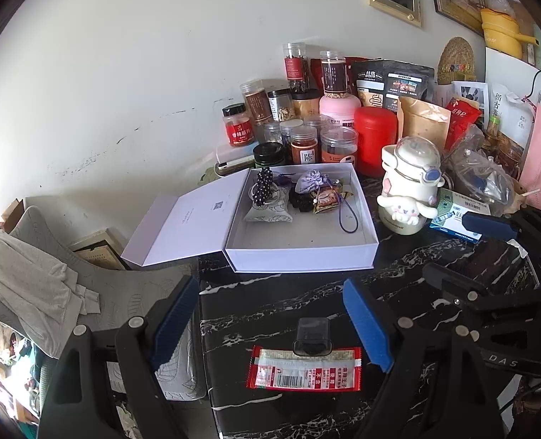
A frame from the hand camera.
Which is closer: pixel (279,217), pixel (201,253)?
pixel (201,253)
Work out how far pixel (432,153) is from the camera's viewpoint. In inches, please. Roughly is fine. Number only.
10
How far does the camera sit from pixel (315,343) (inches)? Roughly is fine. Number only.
9
